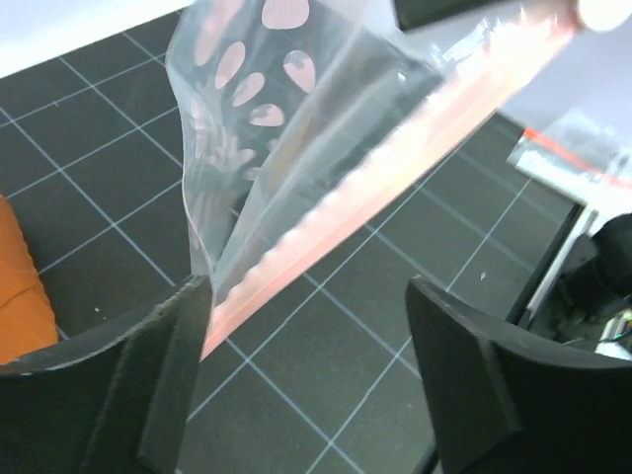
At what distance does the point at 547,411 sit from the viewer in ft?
0.200

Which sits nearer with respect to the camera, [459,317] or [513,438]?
[513,438]

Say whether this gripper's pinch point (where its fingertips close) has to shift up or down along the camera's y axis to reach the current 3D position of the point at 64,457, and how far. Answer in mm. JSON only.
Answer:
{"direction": "down", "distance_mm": 19}

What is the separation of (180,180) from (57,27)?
0.321m

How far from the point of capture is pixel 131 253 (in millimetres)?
419

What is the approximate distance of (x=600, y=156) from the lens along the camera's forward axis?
604mm

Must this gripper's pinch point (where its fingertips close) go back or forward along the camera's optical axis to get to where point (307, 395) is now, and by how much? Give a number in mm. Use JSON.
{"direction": "forward", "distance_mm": 220}

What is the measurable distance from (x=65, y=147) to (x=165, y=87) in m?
0.163

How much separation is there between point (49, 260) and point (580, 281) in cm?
57.8

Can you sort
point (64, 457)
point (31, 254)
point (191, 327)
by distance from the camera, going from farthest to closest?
point (31, 254) → point (191, 327) → point (64, 457)

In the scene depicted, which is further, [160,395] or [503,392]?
[160,395]

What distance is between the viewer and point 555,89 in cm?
62.3

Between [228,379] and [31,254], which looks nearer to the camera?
[228,379]

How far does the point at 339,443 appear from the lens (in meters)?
0.351

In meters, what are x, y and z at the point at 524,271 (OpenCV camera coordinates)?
(0.260, 0.040, 0.482)

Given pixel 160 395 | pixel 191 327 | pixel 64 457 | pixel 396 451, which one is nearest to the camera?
pixel 64 457

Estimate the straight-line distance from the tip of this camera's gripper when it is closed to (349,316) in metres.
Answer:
0.278

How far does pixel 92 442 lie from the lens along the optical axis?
0.226ft

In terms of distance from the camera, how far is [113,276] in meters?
0.402

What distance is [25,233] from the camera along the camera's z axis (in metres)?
0.413

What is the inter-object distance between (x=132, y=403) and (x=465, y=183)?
538 mm

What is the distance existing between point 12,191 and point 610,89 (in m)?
0.819

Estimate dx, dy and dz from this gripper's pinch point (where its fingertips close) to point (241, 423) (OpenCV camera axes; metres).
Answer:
(-0.065, 0.148, 0.200)

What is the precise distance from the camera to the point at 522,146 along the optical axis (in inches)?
23.59

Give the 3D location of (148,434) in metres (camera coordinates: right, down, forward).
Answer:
(-0.040, 0.047, 0.092)

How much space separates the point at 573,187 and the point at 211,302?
0.593 m

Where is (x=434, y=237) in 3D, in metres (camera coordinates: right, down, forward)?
(0.149, -0.002, 0.489)
